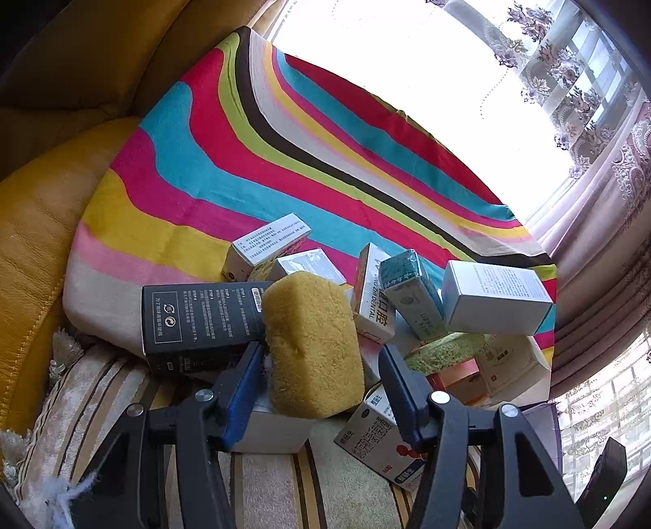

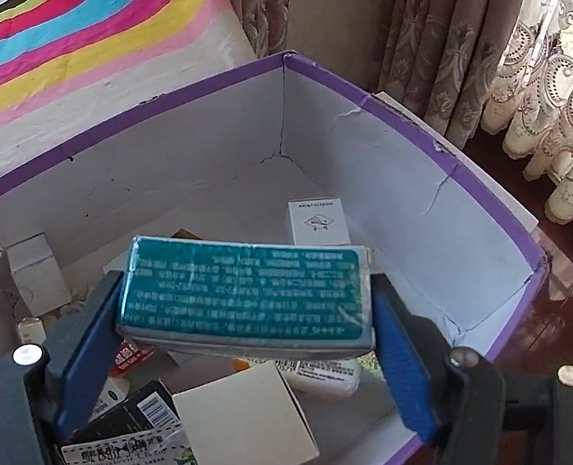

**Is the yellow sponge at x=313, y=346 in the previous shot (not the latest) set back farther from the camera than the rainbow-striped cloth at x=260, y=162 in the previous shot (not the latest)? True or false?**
false

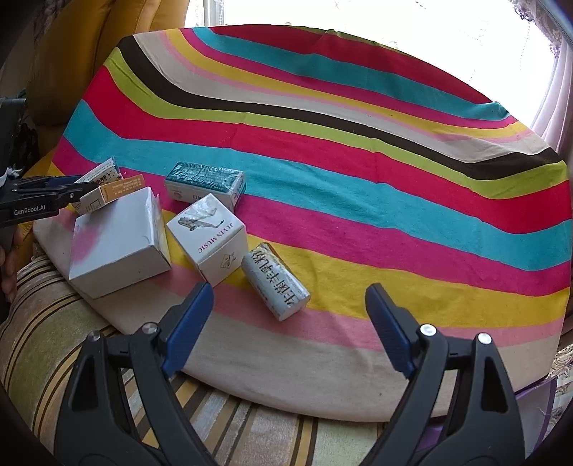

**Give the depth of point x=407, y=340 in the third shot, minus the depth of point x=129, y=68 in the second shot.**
-21.7 cm

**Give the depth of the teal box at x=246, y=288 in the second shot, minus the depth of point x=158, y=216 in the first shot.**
-6.9 cm

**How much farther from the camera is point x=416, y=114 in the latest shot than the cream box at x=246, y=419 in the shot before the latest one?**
22.6 cm

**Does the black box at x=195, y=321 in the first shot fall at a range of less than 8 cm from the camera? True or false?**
false

